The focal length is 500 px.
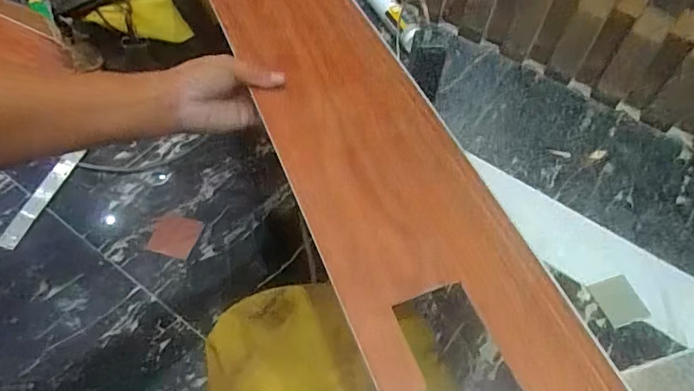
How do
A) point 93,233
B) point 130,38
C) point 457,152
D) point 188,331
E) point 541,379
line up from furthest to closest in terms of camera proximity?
point 130,38, point 93,233, point 188,331, point 457,152, point 541,379

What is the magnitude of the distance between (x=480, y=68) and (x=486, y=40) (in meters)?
0.070

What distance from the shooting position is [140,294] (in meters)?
0.697

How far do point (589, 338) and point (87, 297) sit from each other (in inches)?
24.48

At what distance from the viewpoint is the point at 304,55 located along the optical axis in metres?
0.588

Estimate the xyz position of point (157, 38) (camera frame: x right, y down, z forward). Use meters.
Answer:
(-0.317, -0.263, 0.839)

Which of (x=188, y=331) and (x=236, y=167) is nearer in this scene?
(x=188, y=331)

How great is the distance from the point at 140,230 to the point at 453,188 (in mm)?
499

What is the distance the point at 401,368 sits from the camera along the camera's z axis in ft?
1.256

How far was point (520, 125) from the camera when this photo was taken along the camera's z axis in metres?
0.893

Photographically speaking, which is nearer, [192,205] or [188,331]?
[188,331]

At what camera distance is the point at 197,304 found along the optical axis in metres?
0.691

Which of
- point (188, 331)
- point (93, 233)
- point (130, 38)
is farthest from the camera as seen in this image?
point (130, 38)

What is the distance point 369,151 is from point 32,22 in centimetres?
83.8

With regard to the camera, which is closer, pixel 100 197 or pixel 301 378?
pixel 301 378

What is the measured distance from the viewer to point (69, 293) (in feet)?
2.274

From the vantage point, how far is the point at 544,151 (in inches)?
34.19

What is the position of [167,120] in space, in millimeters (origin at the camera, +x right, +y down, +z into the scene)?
(-179, -74, 499)

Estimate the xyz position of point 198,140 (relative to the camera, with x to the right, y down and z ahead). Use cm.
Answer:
(-25.0, -9.3, 84.4)

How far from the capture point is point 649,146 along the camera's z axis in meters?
0.878

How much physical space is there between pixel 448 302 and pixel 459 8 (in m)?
0.624

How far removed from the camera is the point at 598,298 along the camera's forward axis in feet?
2.365

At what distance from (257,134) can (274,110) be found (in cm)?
33.2
